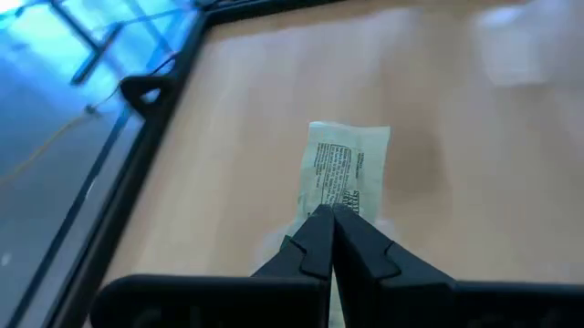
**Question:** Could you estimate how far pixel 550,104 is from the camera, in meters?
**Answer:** 0.254

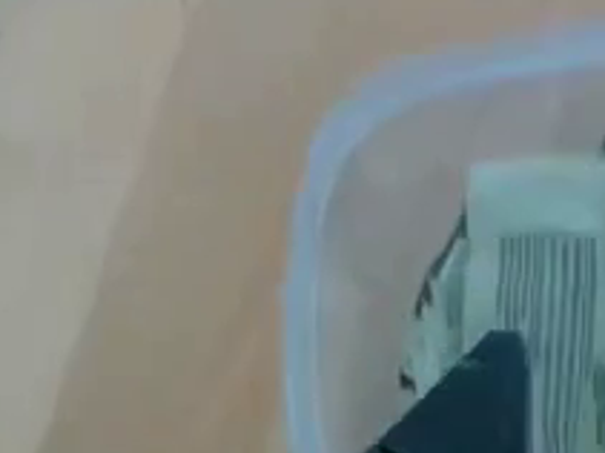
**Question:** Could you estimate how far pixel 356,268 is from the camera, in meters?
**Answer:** 0.192

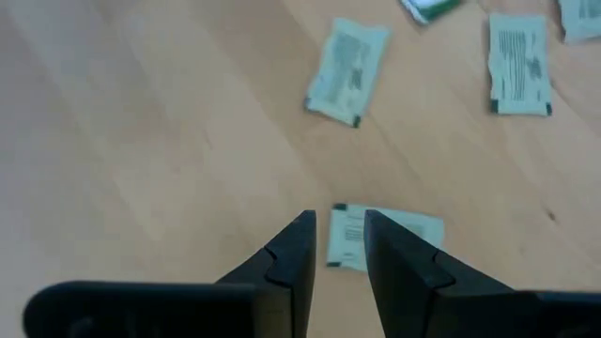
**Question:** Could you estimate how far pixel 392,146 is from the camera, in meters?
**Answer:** 0.131

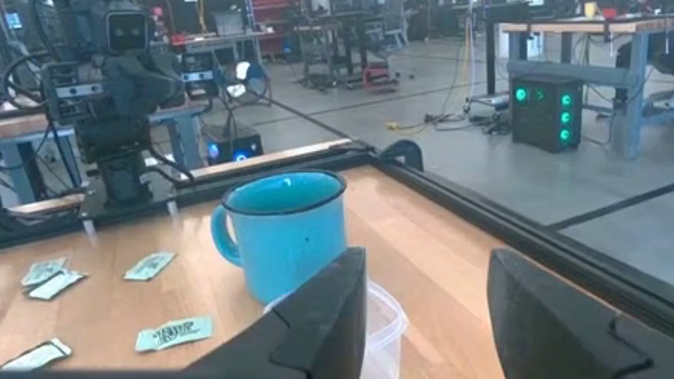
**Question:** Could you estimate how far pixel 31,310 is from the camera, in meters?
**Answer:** 0.510

